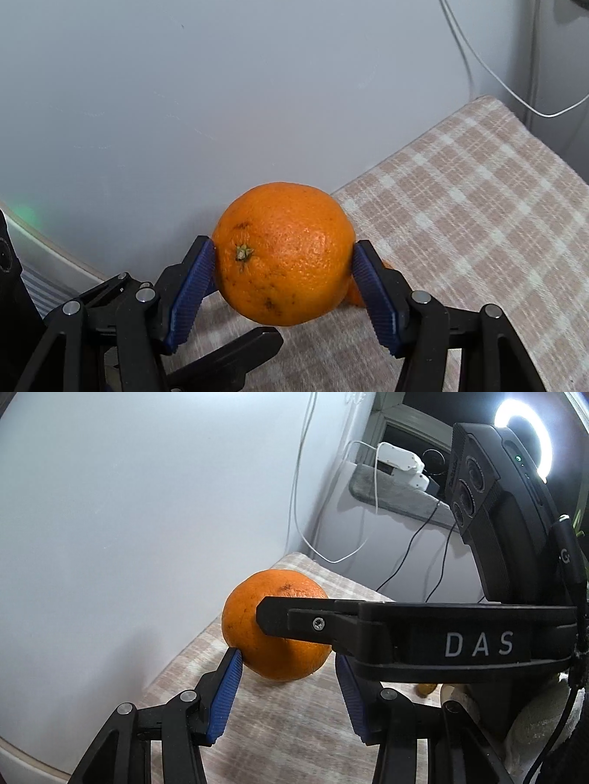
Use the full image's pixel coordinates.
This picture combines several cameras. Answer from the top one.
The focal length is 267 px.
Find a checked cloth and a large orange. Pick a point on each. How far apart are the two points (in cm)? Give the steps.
Checked cloth: pixel (474, 231), depth ~ 15.3 cm
Large orange: pixel (284, 253), depth ~ 9.7 cm
Offset across the image ~ 13.9 cm
Depth offset = 15.3 - 9.7 = 5.6 cm
Distance = sqrt(offset across the image**2 + depth offset**2) = sqrt(13.9**2 + 5.6**2) = 15.0 cm
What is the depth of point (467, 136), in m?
0.203
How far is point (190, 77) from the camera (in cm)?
14.3
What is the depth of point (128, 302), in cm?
6.5
